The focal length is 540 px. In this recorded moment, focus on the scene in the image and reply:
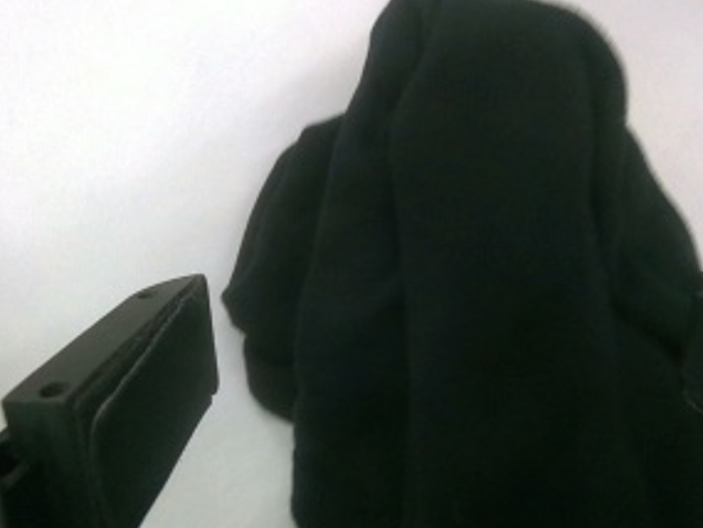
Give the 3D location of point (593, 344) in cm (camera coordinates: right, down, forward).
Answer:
(5.3, 1.7, 11.2)

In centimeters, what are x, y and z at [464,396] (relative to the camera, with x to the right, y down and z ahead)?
(2.5, 2.9, 11.7)

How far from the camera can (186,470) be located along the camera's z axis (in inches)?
6.80

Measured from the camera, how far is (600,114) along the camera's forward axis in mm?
153

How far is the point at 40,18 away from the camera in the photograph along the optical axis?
0.893 feet

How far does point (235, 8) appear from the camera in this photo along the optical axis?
11.08 inches

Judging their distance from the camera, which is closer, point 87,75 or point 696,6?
point 87,75

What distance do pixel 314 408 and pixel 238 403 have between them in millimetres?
45

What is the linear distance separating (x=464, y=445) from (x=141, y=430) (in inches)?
2.64

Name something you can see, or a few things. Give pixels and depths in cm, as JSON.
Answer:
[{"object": "cloth", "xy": [489, 275], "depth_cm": 12.8}]

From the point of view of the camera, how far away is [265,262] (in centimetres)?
18.3

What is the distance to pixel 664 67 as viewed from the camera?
0.27 m

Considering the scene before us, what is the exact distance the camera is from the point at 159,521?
0.17m

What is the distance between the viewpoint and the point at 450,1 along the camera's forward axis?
0.557 ft

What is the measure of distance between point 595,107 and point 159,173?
170 millimetres

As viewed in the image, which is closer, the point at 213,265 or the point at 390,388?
the point at 390,388

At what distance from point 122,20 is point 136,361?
0.25 m

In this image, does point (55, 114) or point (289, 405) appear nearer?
point (289, 405)
